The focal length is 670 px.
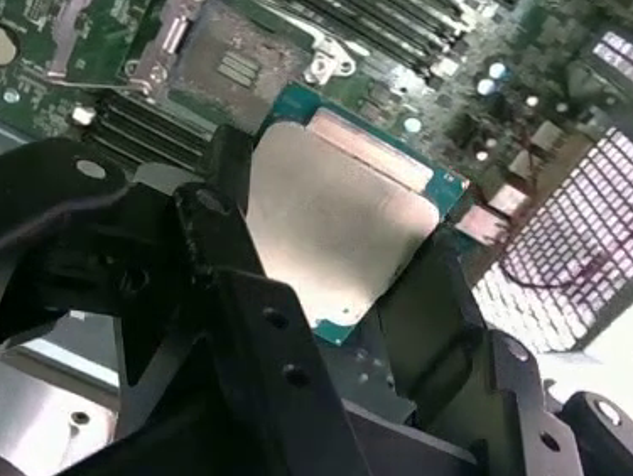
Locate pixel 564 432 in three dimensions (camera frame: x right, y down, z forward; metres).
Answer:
(0.038, 0.030, 0.103)

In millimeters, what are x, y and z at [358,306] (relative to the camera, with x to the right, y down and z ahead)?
(10, 16, 161)

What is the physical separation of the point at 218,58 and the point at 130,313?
254mm

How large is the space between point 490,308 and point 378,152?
0.714 feet

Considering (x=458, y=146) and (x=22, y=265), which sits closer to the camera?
(x=22, y=265)

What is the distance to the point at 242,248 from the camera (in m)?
0.104

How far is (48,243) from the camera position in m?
0.098

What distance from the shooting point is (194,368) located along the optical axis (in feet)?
0.294

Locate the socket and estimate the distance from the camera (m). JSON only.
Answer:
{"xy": [230, 61], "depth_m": 0.341}

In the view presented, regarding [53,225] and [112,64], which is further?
[112,64]

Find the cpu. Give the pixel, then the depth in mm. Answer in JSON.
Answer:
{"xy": [343, 218], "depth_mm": 148}

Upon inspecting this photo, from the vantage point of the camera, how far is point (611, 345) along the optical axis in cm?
24.2

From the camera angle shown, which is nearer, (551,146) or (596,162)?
(596,162)

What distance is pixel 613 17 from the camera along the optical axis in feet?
1.056

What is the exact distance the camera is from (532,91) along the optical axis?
0.349 meters

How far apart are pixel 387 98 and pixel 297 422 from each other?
0.291 meters

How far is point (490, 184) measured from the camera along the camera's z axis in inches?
14.12

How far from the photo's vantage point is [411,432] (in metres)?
0.094

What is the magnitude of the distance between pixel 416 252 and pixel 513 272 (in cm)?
19.8
